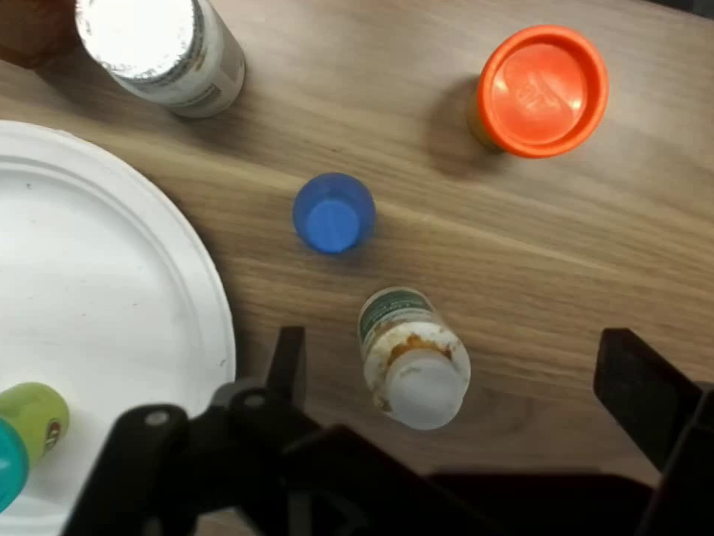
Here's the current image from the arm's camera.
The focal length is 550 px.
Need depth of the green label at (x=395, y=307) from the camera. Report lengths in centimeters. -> 23.6 centimeters
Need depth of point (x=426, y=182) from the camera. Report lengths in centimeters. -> 27.6 centimeters
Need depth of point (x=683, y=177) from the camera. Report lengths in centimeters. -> 28.0 centimeters
